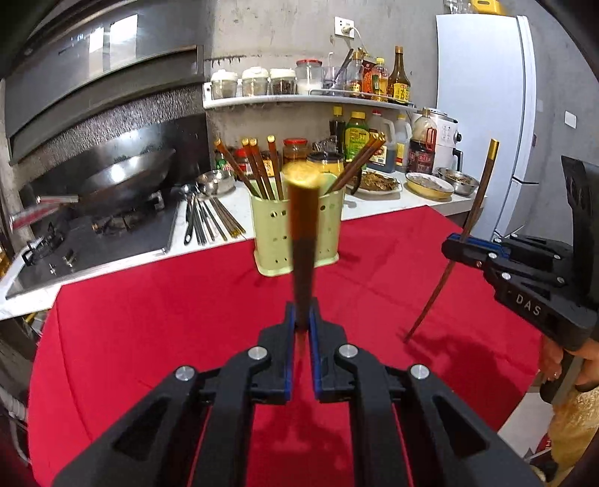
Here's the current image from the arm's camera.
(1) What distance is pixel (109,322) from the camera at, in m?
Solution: 0.265
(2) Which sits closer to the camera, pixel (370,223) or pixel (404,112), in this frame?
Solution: pixel (370,223)
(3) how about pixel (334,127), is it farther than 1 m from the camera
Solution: Nope
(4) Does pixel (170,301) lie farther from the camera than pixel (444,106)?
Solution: Nope
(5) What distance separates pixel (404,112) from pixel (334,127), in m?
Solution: 0.349
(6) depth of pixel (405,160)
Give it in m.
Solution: 0.838
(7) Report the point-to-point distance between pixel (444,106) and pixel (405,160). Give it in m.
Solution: 0.444
